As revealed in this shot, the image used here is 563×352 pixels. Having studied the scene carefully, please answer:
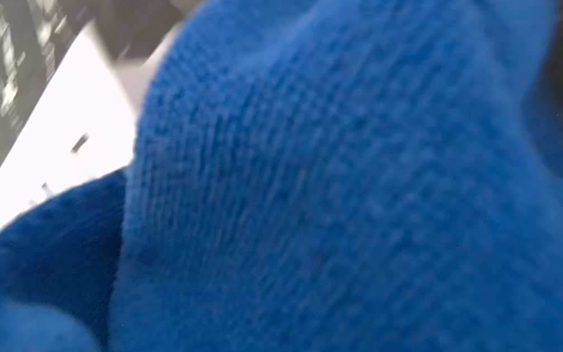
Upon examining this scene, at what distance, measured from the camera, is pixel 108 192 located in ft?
0.247

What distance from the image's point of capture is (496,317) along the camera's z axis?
7.0 centimetres

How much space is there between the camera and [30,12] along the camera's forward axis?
160 mm

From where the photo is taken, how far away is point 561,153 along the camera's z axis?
84mm

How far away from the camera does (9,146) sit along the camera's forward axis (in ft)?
0.666

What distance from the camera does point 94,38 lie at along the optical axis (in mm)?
142

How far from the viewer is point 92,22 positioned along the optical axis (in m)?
0.142

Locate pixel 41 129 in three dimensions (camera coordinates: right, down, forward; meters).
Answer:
(-0.120, -0.022, 0.171)

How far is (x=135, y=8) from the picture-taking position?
0.129m

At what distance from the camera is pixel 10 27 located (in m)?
0.171
